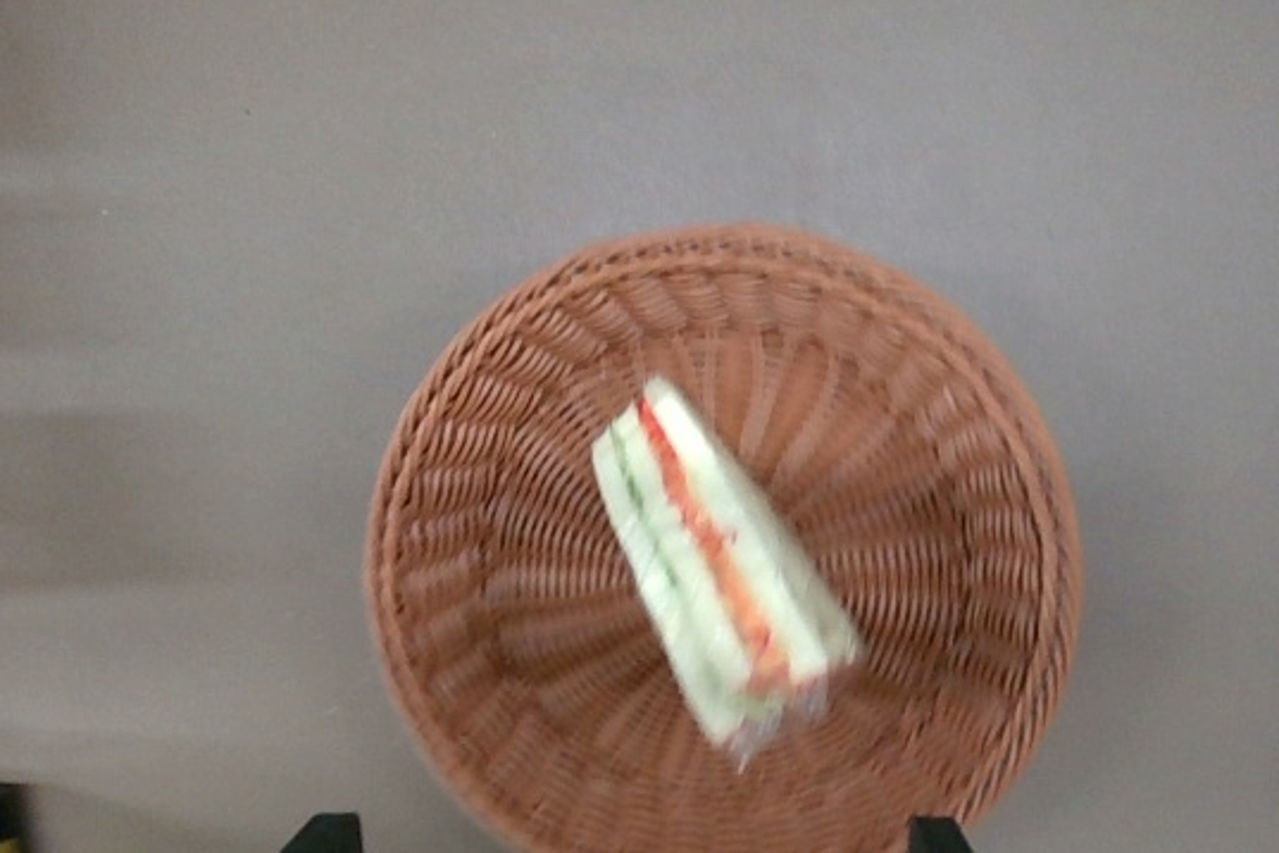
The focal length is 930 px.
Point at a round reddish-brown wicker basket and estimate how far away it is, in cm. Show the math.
Pixel: (887, 427)
Endpoints: (367, 570), (1077, 570)
Apparent span = 1077 − 367 = 710 px
Physical span ≈ 28.9 cm
Distance from the camera = focal length × physical span ÷ apparent span = 930 × 28.9 ÷ 710 = 37.9 cm
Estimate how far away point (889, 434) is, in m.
0.40
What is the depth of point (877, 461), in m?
0.40
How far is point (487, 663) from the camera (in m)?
0.43
